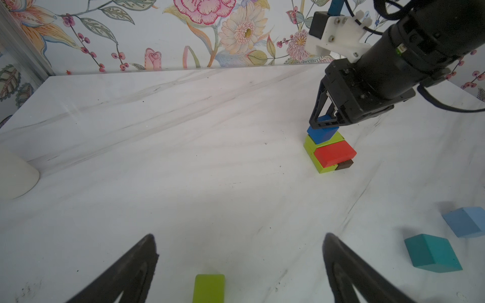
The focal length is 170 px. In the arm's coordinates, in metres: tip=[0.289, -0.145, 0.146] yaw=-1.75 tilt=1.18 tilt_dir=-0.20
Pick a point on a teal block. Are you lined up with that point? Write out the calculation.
Teal block: at (431, 253)
Spot straight below the gripper: (232, 276)
Offset right in the image ≈ 0.229 m
Offset up in the image ≈ 0.017 m
Image right, in the arm's axes = (cos(yaw), sin(yaw)) = (cos(-1.75), sin(-1.75)) = (-0.178, -0.984)
Image up, in the arm's axes = (-sin(yaw), cos(yaw)) = (0.984, -0.178)
Move = offset right × image right + offset up × image up = 0.229 × (-0.178, -0.984) + 0.017 × (0.984, -0.178) = (-0.024, -0.228) m
New position = tip + move = (0.289, -0.145) + (-0.024, -0.228) = (0.265, -0.373) m
Distance to move = √((-0.024)² + (-0.228)²) = 0.229 m
Lined up (within 0.02 m)? 0.229 ≥ 0.02, so no
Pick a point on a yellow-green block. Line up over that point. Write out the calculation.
Yellow-green block: at (209, 288)
Spot straight below the gripper: (232, 276)
Offset right in the image ≈ -0.024 m
Offset up in the image ≈ -0.012 m
Image right, in the arm's axes = (cos(yaw), sin(yaw)) = (cos(-1.75), sin(-1.75)) = (-0.178, -0.984)
Image up, in the arm's axes = (-sin(yaw), cos(yaw)) = (0.984, -0.178)
Move = offset right × image right + offset up × image up = -0.024 × (-0.178, -0.984) + (-0.012) × (0.984, -0.178) = (-0.008, 0.026) m
New position = tip + move = (0.289, -0.145) + (-0.008, 0.026) = (0.281, -0.119) m
Distance to move = √((-0.008)² + 0.026²) = 0.027 m
Lined up before moving (within 0.02 m)? 0.027 ≥ 0.02, so no
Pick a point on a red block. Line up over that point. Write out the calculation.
Red block: at (335, 154)
Spot straight below the gripper: (232, 276)
Offset right in the image ≈ 0.163 m
Offset up in the image ≈ 0.149 m
Image right, in the arm's axes = (cos(yaw), sin(yaw)) = (cos(-1.75), sin(-1.75)) = (-0.178, -0.984)
Image up, in the arm's axes = (-sin(yaw), cos(yaw)) = (0.984, -0.178)
Move = offset right × image right + offset up × image up = 0.163 × (-0.178, -0.984) + 0.149 × (0.984, -0.178) = (0.118, -0.187) m
New position = tip + move = (0.289, -0.145) + (0.118, -0.187) = (0.407, -0.332) m
Distance to move = √(0.118² + (-0.187)²) = 0.221 m
Lined up before moving (within 0.02 m)? 0.221 ≥ 0.02, so no
